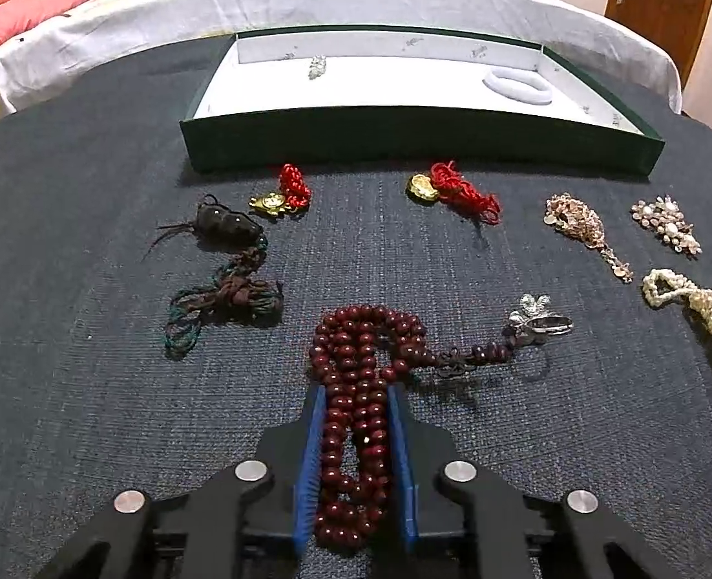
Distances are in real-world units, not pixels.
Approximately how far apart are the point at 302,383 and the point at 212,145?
14.0 cm

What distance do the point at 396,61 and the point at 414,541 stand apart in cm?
38.8

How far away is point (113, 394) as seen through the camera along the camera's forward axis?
124mm

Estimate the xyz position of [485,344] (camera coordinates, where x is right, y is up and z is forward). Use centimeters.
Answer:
(4.9, -2.1, 14.4)

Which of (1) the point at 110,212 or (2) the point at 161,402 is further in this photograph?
(1) the point at 110,212

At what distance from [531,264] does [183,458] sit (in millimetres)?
165

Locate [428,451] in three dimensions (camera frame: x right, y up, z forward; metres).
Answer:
(0.017, -0.037, 0.085)

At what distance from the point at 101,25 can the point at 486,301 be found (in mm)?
736

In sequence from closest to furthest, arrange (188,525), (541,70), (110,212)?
(188,525)
(110,212)
(541,70)

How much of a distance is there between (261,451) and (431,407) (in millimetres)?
64

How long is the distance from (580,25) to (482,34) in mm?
324

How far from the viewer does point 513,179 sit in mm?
217

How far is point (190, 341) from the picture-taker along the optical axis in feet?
0.45

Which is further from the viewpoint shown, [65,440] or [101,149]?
[101,149]

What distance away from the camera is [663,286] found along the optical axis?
166mm

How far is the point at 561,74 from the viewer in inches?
12.83

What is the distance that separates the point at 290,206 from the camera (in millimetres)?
186

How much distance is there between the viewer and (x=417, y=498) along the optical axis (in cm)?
7.1

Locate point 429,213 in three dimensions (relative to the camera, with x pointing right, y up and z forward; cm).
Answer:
(3.6, 3.8, 19.2)

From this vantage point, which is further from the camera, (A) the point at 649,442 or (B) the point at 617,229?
(B) the point at 617,229

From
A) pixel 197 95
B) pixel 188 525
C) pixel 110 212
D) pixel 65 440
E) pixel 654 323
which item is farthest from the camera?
pixel 197 95

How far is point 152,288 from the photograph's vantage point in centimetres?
15.6

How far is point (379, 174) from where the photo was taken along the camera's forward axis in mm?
211
